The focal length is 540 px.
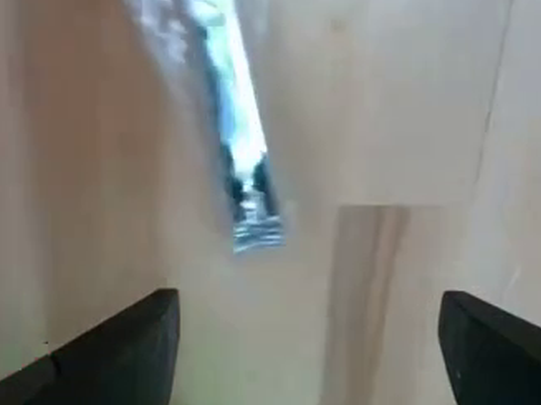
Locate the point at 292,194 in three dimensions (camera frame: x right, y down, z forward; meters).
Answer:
(0.006, -0.002, 0.162)

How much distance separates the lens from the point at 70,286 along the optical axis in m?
0.161

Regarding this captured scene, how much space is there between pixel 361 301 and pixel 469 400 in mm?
86

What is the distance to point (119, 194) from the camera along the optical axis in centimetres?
15.4

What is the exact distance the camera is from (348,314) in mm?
178

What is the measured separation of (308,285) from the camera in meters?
0.173

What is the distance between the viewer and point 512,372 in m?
0.079

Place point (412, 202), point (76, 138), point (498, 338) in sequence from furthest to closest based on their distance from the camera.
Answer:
point (412, 202)
point (76, 138)
point (498, 338)

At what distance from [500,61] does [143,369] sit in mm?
133

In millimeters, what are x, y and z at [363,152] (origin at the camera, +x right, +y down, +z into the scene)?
(27, -15, 161)

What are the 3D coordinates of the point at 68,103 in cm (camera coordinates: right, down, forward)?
(-5.5, -2.7, 14.4)

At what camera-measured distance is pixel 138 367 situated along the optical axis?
8.0cm

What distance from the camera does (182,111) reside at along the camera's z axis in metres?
0.150

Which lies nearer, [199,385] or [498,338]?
[498,338]

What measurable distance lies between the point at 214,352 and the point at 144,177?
64mm

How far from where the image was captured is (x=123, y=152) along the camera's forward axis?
0.495ft

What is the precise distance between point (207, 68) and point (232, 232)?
0.049 m

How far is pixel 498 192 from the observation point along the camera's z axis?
0.563ft

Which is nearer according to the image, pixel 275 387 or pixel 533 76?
pixel 533 76

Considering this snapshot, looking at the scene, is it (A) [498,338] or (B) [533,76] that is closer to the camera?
(A) [498,338]

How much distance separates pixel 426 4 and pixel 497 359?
10.4 centimetres

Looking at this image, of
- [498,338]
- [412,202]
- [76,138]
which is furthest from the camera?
[412,202]

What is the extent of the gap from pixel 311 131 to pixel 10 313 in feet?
0.351
